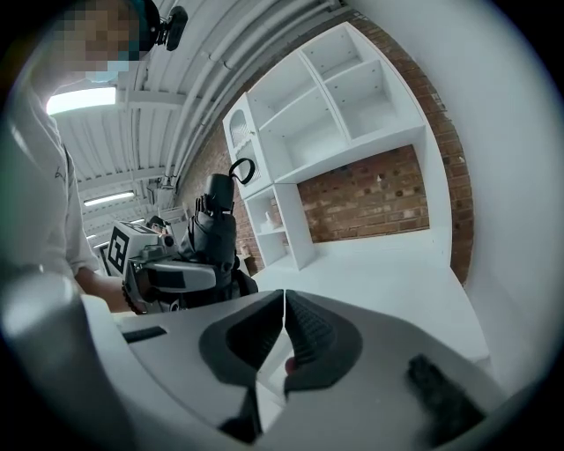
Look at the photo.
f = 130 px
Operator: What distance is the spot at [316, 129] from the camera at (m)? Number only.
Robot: 0.71
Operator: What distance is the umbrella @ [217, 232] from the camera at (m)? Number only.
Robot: 0.16
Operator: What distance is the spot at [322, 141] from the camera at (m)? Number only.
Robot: 0.72
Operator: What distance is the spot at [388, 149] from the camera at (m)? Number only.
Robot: 0.50
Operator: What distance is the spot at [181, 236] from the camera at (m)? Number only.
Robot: 2.24
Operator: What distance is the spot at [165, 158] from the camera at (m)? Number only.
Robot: 2.27
